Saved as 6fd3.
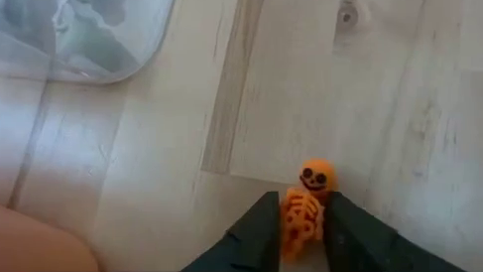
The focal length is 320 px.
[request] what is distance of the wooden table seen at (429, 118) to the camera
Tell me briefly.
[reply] Maybe 9.6 cm.
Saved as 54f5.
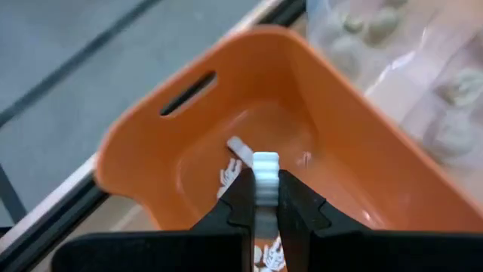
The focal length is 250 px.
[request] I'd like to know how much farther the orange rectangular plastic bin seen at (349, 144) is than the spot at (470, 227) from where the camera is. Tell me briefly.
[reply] 4.9 cm, approximately.
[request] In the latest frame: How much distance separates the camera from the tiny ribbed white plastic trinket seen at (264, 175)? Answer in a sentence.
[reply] It's about 9.8 cm away.
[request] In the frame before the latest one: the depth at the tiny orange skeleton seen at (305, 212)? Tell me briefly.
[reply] 9.3 cm from the camera.
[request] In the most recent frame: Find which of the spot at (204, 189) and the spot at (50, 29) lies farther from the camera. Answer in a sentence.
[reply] The spot at (50, 29) is further away.
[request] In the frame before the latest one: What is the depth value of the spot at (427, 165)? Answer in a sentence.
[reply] It's roughly 9.3 cm from the lens.
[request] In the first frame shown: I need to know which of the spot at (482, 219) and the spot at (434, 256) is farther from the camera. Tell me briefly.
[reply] The spot at (482, 219), I'd say.
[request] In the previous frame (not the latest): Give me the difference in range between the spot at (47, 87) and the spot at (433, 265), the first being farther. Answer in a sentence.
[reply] It's 9.9 cm deeper.
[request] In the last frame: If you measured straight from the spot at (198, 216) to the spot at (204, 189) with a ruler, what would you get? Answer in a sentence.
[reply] I'd say 2.1 cm.
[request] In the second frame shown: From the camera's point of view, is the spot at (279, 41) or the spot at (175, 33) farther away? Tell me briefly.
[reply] Probably the spot at (175, 33).
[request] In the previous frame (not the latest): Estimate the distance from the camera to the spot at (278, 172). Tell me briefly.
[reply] Somewhere near 10.9 cm.
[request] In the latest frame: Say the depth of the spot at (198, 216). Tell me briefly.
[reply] Somewhere near 19.2 cm.
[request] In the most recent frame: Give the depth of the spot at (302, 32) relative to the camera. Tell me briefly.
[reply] 23.4 cm from the camera.
